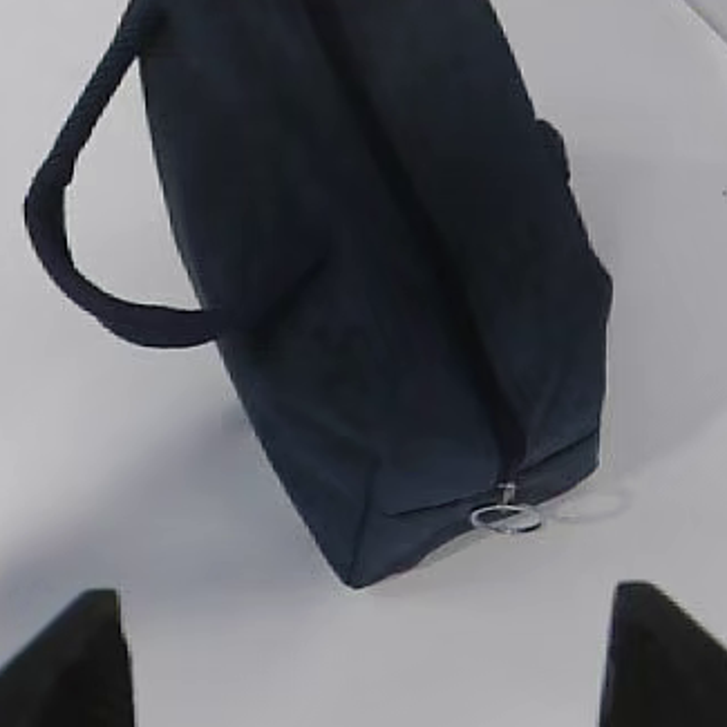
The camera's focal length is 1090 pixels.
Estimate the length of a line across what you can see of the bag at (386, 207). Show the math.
True size ≈ 17.0 cm
Opposite edges: (127, 337), (545, 128)
Size in the image = √((545 - 127)² + (337 - 128)²) = 467 px
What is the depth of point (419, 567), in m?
0.49
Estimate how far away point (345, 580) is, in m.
0.48
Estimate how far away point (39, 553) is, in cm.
48.6
